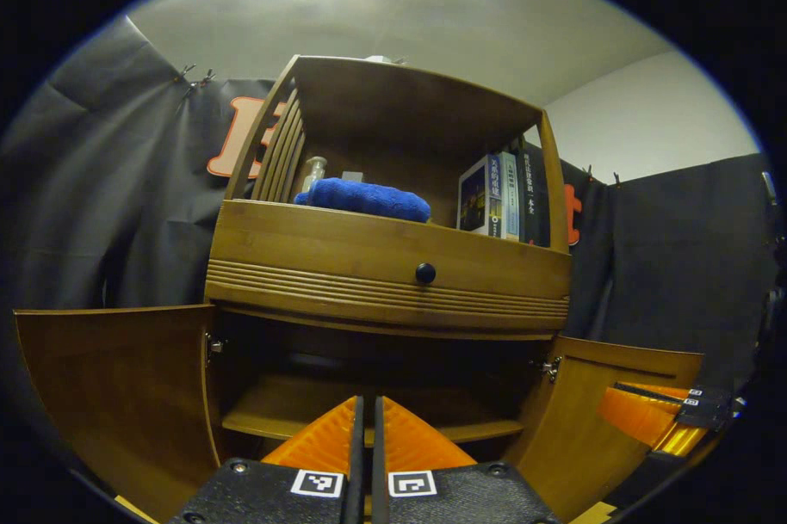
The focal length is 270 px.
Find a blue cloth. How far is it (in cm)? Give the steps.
Pixel: (346, 195)
Edges: (310, 190), (430, 207)
Span in pixels = sqrt((430 - 310)**2 + (207 - 190)**2) = 121 px
True span ~ 17.1 cm
Depth = focal length * true span / span in pixels = 270 * 17.1 / 121 = 38.2 cm
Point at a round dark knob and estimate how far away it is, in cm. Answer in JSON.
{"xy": [427, 273], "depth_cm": 32.2}
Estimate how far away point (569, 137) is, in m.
1.012
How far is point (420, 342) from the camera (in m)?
0.650
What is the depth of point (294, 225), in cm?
31.7
